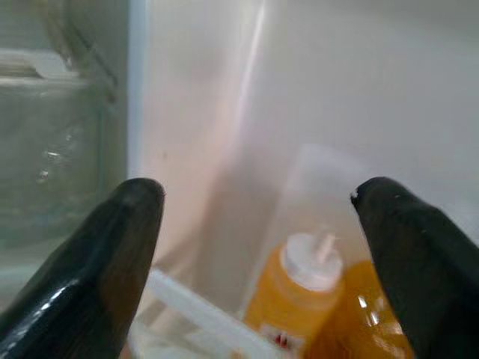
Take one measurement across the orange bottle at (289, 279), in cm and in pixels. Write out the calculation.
Physical size ≈ 4.6 cm
Opposite edges: (265, 265), (334, 307)
Size in the image = √((334 - 265)² + (307 - 265)²) = 81 px
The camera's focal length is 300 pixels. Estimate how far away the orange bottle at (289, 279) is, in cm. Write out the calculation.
Distance = focal length × physical size / size in the image = 300 × 4.6 / 81 = 17.0 cm
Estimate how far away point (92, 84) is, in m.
0.318
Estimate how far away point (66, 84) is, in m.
0.305
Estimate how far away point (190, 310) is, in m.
0.187
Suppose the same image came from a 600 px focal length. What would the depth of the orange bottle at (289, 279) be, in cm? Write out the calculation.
Distance = focal length × physical size / size in the image = 600 × 4.6 / 81 = 34.1 cm
